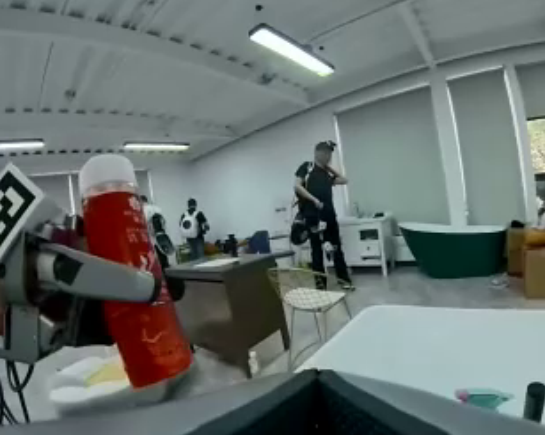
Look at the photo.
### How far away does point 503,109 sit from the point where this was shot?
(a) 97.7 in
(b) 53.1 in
a

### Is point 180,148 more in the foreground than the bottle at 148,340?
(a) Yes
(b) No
b

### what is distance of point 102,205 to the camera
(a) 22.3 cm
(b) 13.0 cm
a

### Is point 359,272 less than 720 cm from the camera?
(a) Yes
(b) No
a

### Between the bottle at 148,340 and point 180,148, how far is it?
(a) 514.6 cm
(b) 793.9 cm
a

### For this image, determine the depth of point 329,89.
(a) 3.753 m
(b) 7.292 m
a

